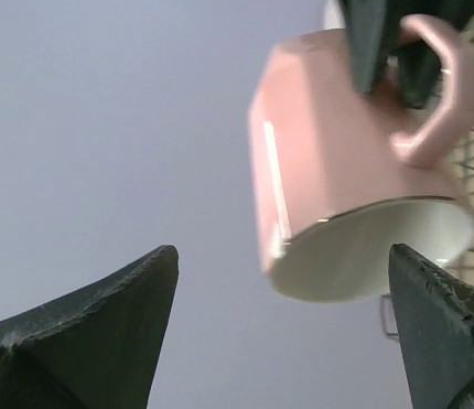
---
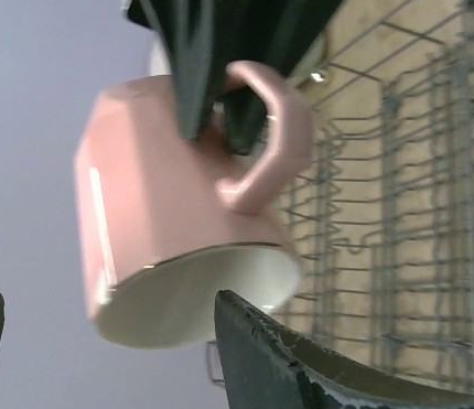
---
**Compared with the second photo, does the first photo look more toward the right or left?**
left

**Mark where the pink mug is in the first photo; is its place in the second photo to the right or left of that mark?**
left

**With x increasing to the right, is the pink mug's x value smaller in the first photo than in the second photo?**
no

